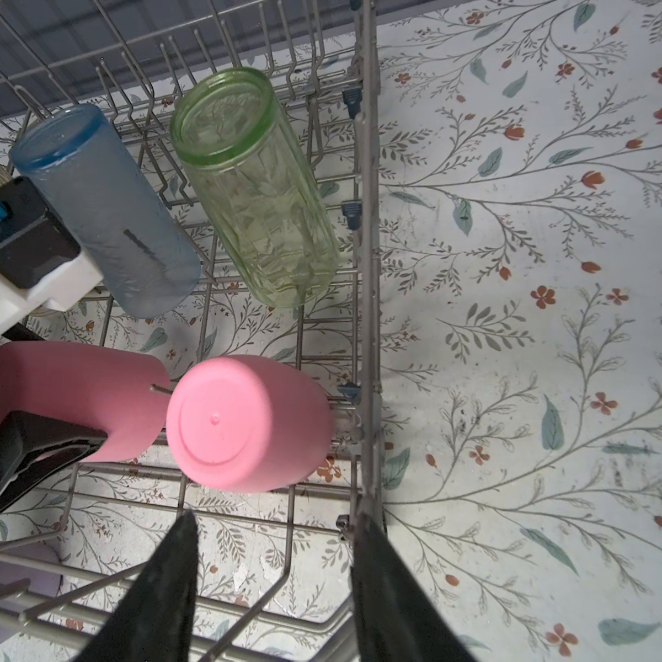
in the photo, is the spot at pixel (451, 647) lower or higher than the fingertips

lower

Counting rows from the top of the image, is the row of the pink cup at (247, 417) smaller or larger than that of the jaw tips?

smaller

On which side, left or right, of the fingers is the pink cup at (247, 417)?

left

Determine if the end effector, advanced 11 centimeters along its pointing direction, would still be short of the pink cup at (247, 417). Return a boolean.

false

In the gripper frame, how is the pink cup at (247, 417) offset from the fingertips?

left 1.5 centimeters, down 2.4 centimeters, forward 7.3 centimeters

